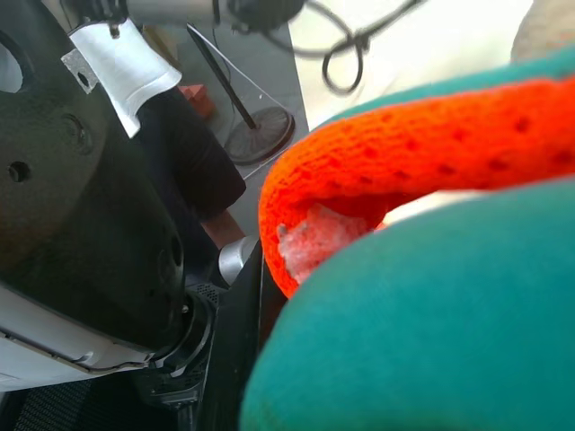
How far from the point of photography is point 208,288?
0.406 meters

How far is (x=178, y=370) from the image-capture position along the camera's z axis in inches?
13.36

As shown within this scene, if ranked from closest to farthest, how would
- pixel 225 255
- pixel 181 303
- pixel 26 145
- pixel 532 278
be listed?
pixel 532 278 → pixel 26 145 → pixel 181 303 → pixel 225 255

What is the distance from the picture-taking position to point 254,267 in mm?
70

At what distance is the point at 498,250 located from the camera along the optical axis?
0.165ft

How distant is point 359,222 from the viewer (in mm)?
68

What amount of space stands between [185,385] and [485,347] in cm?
35.3

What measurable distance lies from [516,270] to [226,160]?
2.799 ft

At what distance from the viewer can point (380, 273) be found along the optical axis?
5.5 centimetres

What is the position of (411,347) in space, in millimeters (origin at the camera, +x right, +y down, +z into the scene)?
(18, 18, 48)

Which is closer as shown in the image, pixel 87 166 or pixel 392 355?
pixel 392 355

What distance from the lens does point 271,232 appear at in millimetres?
68

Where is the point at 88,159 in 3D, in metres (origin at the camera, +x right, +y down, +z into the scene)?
(-0.112, -0.032, 0.203)

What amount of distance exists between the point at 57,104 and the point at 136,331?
156 millimetres

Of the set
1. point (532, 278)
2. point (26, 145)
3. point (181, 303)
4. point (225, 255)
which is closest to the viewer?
point (532, 278)

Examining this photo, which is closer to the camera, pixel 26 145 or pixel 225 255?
pixel 26 145

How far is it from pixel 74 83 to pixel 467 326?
0.769 ft

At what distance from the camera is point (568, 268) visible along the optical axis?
0.047 meters

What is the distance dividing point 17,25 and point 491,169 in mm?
229

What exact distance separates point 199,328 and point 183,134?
1.736 ft

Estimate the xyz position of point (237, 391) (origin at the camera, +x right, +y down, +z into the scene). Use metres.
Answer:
(-0.008, 0.030, 0.061)

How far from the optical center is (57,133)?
183 mm

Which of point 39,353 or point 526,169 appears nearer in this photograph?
point 526,169
